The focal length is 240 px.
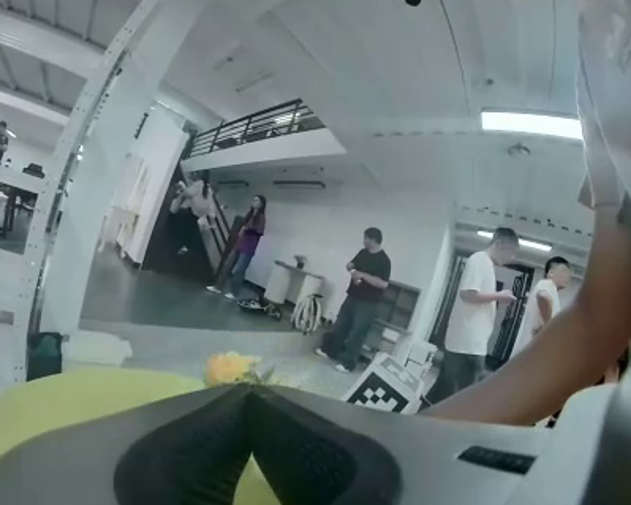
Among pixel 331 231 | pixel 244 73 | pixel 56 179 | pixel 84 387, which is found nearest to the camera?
pixel 84 387

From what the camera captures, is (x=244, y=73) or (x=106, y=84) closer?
(x=106, y=84)

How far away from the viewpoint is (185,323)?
1.775m

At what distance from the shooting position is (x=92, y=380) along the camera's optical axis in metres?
0.297

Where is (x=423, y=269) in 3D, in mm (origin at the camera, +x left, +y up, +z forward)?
(-1656, -256, 3676)

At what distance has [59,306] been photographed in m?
0.776

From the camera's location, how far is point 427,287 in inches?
140.92

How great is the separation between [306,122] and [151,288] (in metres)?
4.110

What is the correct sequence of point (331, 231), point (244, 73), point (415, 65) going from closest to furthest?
point (415, 65) → point (331, 231) → point (244, 73)

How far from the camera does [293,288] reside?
460.3cm

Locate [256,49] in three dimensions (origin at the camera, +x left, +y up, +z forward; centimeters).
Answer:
(39.1, 170.2, 161.8)

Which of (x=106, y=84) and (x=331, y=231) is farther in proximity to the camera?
(x=331, y=231)

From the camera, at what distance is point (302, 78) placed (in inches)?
80.17

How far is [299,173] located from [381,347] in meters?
3.690

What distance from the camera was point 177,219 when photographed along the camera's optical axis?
12.972 ft

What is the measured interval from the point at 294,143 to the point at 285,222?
179.3cm

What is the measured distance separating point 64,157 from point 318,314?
3.623 m

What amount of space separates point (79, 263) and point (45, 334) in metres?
0.458

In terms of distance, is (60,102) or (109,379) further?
(60,102)

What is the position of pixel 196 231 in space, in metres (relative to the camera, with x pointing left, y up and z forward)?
(2.303, 0.425, 4.275)

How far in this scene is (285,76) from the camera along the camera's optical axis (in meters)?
1.927

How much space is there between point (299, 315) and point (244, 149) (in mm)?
3356

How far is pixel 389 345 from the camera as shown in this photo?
338.6cm
